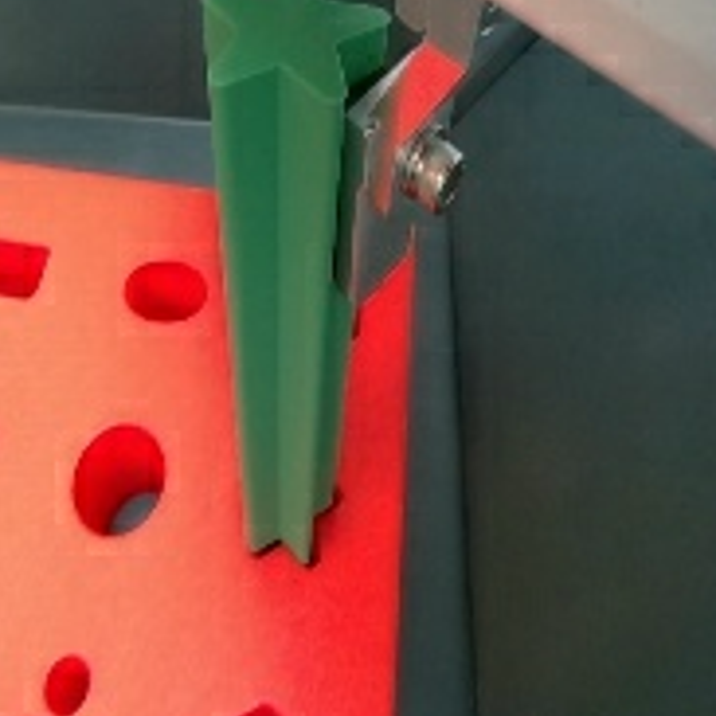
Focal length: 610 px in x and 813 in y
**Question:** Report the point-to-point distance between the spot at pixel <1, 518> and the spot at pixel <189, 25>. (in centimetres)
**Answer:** about 24 centimetres

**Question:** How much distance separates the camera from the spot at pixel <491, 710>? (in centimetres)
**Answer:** about 24 centimetres

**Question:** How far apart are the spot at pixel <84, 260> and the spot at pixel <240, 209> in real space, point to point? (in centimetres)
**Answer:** about 17 centimetres

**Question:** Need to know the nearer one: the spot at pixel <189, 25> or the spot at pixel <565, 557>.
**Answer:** the spot at pixel <565, 557>

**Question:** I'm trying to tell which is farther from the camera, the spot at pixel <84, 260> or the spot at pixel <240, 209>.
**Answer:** the spot at pixel <84, 260>

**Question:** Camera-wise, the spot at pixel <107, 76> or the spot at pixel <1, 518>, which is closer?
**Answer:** the spot at pixel <1, 518>

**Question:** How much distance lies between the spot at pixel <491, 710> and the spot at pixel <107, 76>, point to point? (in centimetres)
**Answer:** about 34 centimetres

